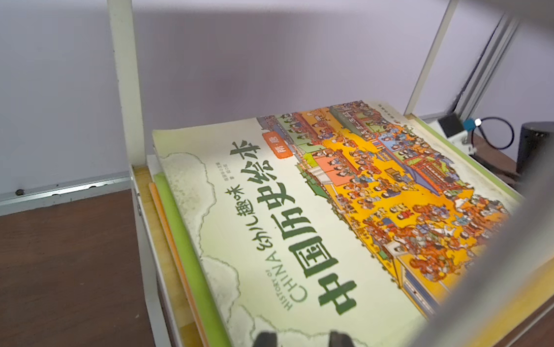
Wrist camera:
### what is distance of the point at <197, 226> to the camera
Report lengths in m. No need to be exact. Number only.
0.19

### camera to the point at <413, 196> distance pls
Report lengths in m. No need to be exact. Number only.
0.24

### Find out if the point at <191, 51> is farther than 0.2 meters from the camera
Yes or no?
yes

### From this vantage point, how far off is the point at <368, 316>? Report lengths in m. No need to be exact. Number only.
0.17

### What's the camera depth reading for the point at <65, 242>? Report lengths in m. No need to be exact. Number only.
0.39

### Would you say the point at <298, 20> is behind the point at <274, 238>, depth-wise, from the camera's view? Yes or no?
yes

